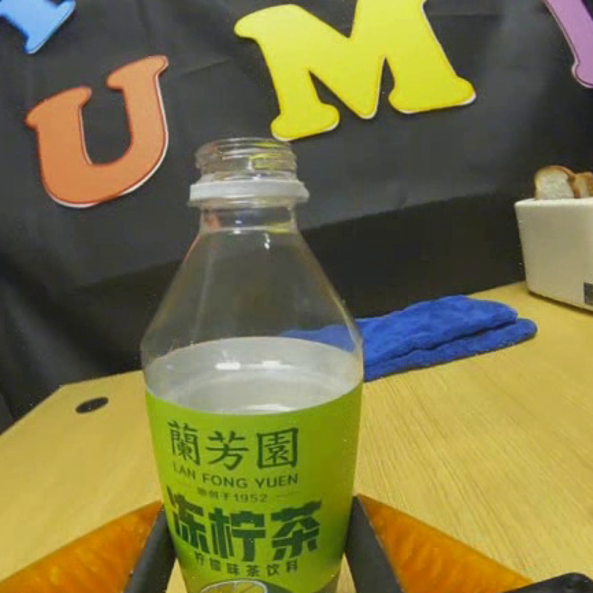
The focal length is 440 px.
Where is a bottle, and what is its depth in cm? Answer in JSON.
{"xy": [251, 349], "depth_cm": 10.3}
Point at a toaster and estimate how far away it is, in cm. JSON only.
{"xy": [592, 267], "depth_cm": 43.0}
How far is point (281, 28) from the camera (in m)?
0.606
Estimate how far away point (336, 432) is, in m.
0.106
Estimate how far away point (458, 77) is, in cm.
59.3
